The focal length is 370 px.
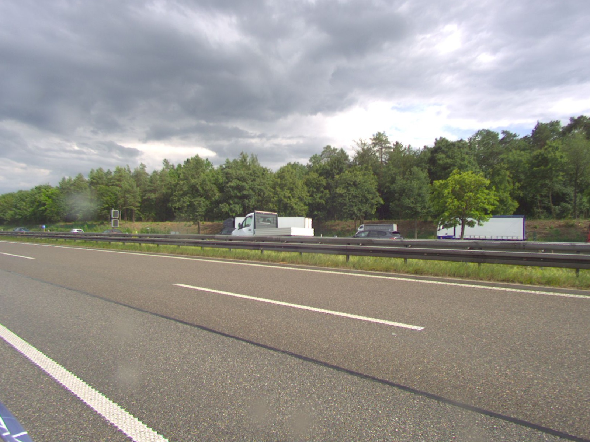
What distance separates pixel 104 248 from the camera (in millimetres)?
22639

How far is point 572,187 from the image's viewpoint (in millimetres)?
66652

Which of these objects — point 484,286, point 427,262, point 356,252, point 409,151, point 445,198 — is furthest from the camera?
point 409,151

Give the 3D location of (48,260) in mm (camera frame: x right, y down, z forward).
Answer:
(-10981, 1694, 15963)

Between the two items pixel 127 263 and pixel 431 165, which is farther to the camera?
pixel 431 165

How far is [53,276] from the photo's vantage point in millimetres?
10603

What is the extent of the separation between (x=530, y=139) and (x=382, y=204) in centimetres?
3315

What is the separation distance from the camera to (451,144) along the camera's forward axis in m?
63.7

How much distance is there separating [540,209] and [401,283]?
71.2m

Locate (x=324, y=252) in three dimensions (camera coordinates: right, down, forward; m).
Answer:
(0.99, 1.03, 12.43)

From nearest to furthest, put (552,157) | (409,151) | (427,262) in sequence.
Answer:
(427,262) < (552,157) < (409,151)

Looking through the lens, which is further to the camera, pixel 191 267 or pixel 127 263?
pixel 127 263

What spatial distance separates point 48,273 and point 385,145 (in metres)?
76.5

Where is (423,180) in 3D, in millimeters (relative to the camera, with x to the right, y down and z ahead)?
(19892, -6138, 57839)

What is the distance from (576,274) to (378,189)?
225 feet

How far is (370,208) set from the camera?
62536mm

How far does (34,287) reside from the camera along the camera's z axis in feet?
28.7

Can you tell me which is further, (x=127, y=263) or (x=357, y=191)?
(x=357, y=191)

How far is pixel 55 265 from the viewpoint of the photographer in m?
13.5

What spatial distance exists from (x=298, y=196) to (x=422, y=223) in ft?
75.7

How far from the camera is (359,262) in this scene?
464 inches

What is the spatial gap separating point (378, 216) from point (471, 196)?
42176mm

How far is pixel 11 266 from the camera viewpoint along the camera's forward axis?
13807mm
